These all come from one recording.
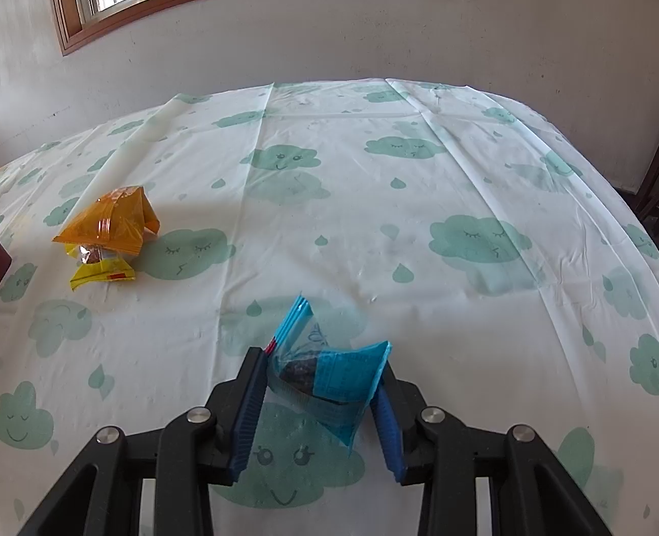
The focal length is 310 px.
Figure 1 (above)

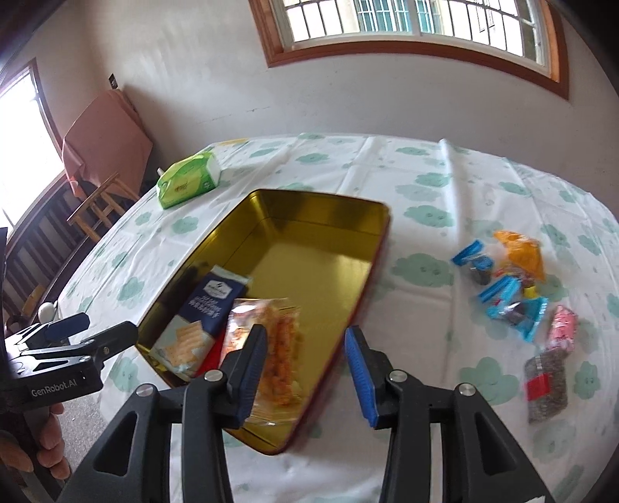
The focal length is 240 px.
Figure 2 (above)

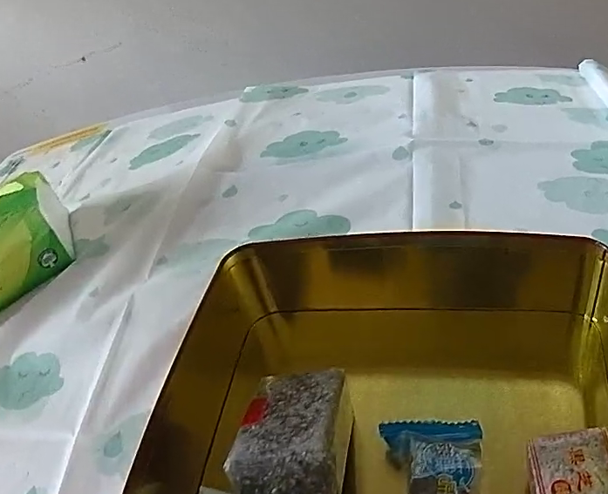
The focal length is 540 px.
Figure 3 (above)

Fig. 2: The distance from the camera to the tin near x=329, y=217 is 27.2 centimetres.
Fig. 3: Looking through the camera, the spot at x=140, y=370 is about 27.7 centimetres away.
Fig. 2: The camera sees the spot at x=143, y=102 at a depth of 139.3 centimetres.
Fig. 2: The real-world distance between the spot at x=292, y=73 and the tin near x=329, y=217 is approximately 114.9 centimetres.
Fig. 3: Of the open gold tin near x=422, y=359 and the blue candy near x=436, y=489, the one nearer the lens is the blue candy.
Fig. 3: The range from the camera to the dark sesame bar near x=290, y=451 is 16.6 centimetres.
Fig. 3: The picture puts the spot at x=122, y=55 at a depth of 124.5 centimetres.
